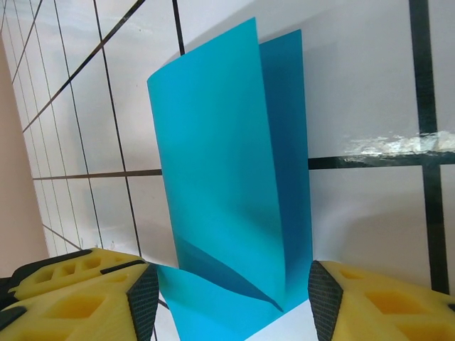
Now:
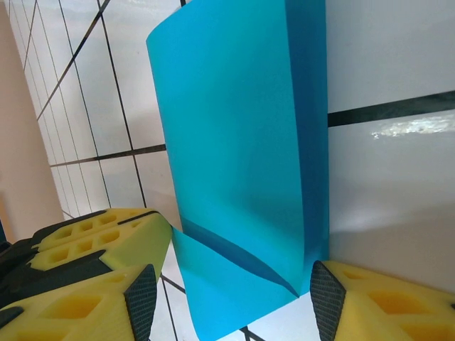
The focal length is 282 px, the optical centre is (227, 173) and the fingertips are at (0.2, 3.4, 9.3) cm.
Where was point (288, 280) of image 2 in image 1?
[272, 296]
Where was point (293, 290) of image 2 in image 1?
[278, 305]
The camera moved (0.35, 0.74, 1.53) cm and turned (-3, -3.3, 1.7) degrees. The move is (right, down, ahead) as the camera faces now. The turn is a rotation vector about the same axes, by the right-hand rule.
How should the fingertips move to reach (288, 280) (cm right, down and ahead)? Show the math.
In image 1: (272, 296)
Lens distortion: small
Without the rotation = (272, 296) rotated by (3, 3.3, -1.7) degrees = (291, 278)
Disparity in x = 291 - 288 = 3 px, too small to triangulate
Depth: about 9.8 cm
Right of the camera = (x - centre x) * depth / focal length = (288 - 227) * 9.8 / 282 = 2.1 cm
Down from the camera = (y - centre y) * depth / focal length = (280 - 173) * 9.8 / 282 = 3.7 cm
From the fingertips = (right, down, depth) - fingertips = (2.1, 3.7, 9.8) - (0.2, 3.4, 9.3) = (1.9, 0.3, 0.5) cm
Would the fingertips close on that exact spot? yes
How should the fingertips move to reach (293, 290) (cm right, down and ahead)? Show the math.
In image 1: (278, 305)
Lens distortion: small
Without the rotation = (278, 305) rotated by (3, 3.3, -1.7) degrees = (297, 287)
Disparity in x = 297 - 293 = 4 px, too small to triangulate
Depth: about 9.8 cm
Right of the camera = (x - centre x) * depth / focal length = (293 - 227) * 9.8 / 282 = 2.3 cm
Down from the camera = (y - centre y) * depth / focal length = (290 - 173) * 9.8 / 282 = 4.1 cm
From the fingertips = (right, down, depth) - fingertips = (2.3, 4.1, 9.8) - (0.2, 3.4, 9.3) = (2.1, 0.7, 0.5) cm
Would the fingertips close on that exact spot? maybe
